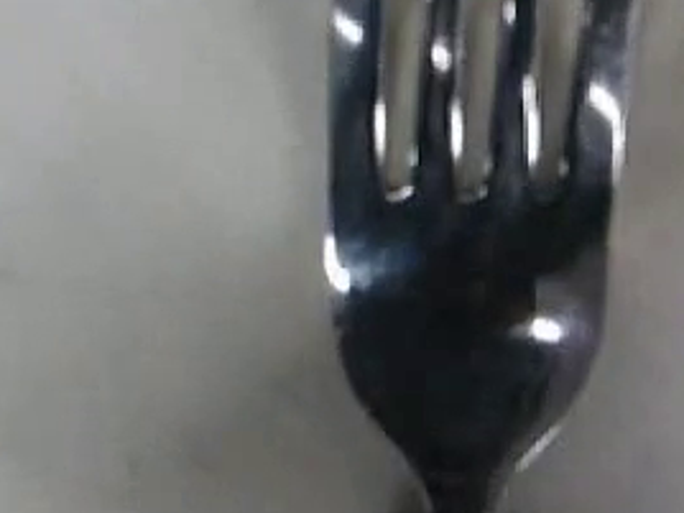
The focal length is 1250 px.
Measured from the camera, the steel four-tined fork at (478, 225) is 10.7 centimetres away.
Measured from the camera, the point at (246, 162) is 11.1 centimetres away.
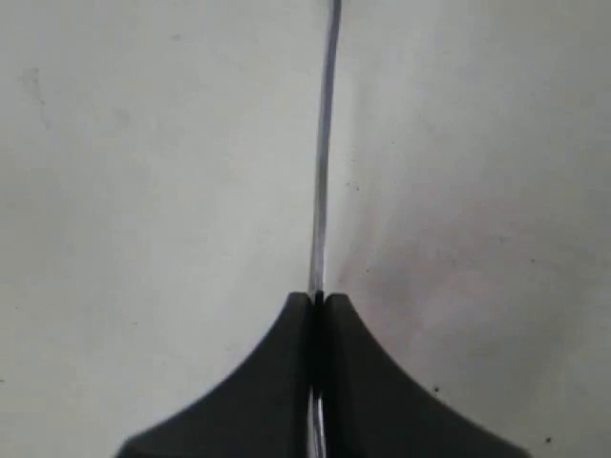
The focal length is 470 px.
Measured from the camera, the point at (147, 298) is 18.0 centimetres away.
Measured from the camera, the thin steel utensil at (325, 143) is 16.6 centimetres away.
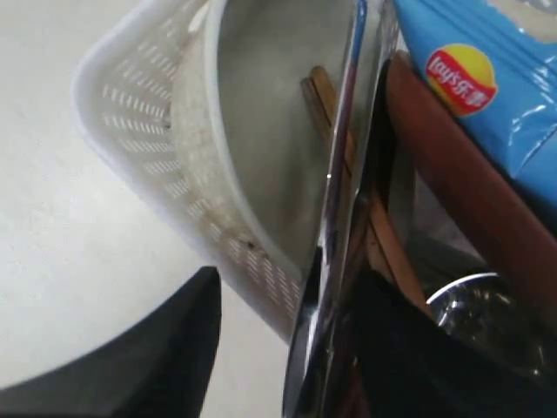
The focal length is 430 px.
Measured from the camera, the bowl at (262, 104) is 21.6 centimetres away.
Measured from the camera, the point at (90, 302) is 21.5 centimetres away.
